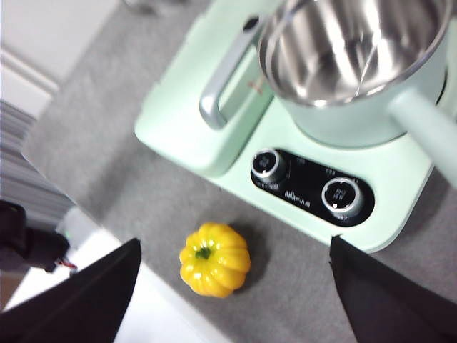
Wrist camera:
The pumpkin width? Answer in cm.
roughly 8.4 centimeters
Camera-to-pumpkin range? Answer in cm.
roughly 35.0 centimeters
